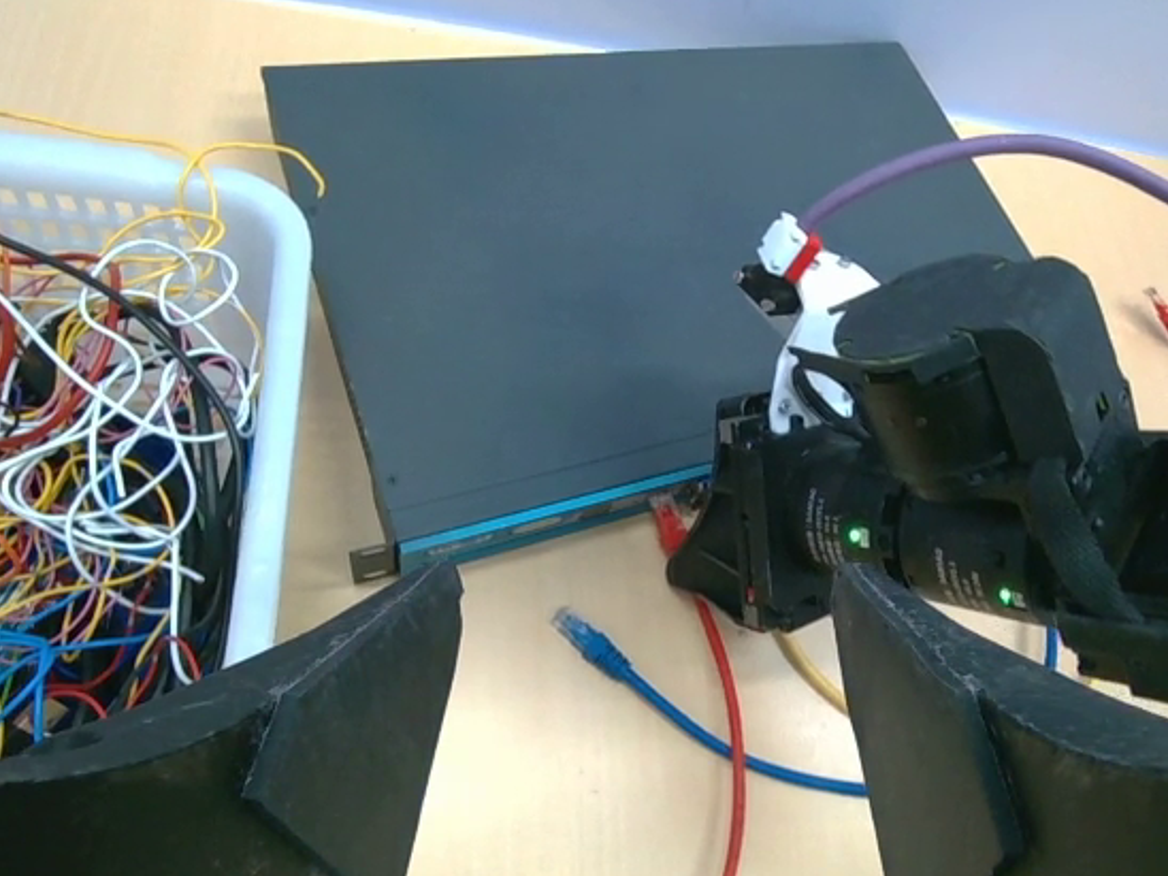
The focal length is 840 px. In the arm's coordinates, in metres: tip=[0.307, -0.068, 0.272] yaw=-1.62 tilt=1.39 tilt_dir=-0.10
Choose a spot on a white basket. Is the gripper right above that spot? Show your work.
White basket: at (65, 192)
Where the gripper would land: (514, 790)
Offset right in the picture: about -0.202 m
Offset up in the picture: about 0.199 m
Picture right, in the arm's axes = (cos(yaw), sin(yaw)) = (cos(-1.62), sin(-1.62)) = (-0.049, -0.999)
Picture up, in the arm's axes = (-sin(yaw), cos(yaw)) = (0.999, -0.049)
Move = offset right * picture right + offset up * picture up = -0.202 * (-0.049, -0.999) + 0.199 * (0.999, -0.049) = (0.209, 0.192) m
New position = tip + move = (0.307, -0.068) + (0.209, 0.192) = (0.516, 0.124) m
Distance to move = sqrt(0.209^2 + 0.192^2) = 0.284 m
Lined up (within 0.02 m)? 0.284 >= 0.02, so no
